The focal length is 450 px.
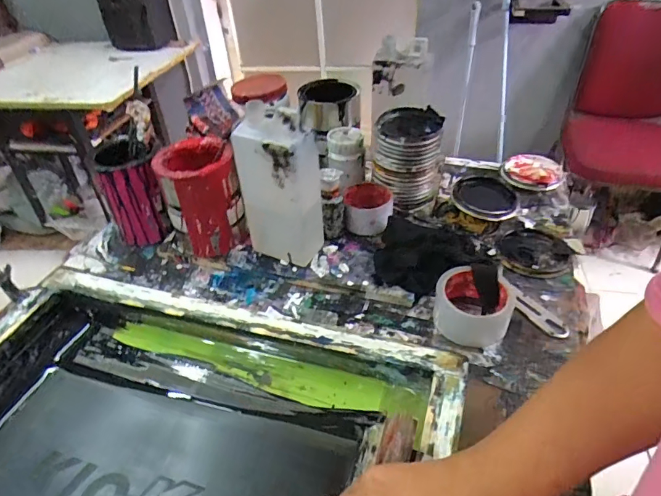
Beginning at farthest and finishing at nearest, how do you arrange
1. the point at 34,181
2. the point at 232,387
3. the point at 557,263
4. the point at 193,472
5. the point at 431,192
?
the point at 34,181 > the point at 431,192 > the point at 557,263 > the point at 232,387 > the point at 193,472

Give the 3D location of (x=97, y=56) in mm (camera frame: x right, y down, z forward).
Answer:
(-963, -790, 1853)

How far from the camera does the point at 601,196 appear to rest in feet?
5.913

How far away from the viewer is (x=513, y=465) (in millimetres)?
320

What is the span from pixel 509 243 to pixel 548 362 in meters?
0.212

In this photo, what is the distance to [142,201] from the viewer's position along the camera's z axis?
691 millimetres

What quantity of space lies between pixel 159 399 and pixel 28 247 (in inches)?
81.17

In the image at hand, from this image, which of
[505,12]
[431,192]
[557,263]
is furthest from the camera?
[505,12]

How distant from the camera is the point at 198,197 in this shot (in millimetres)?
610

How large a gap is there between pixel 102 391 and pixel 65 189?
166.8 cm

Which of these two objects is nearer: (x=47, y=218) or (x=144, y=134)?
(x=144, y=134)

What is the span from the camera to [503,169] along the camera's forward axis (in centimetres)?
83.5

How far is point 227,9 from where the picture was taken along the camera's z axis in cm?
201.5

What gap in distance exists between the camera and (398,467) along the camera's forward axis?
338mm

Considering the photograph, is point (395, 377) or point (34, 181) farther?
point (34, 181)

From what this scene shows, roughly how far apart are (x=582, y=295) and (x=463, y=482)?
487 mm

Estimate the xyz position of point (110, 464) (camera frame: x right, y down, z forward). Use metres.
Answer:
(-0.227, 0.222, 0.462)

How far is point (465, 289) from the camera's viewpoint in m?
0.592

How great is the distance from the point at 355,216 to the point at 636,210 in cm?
163.5

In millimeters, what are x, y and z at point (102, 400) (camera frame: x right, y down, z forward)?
(-262, 175, 516)

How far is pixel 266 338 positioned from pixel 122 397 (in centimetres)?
17.6

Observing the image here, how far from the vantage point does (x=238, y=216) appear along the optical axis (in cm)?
66.9

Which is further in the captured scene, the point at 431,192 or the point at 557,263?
the point at 431,192
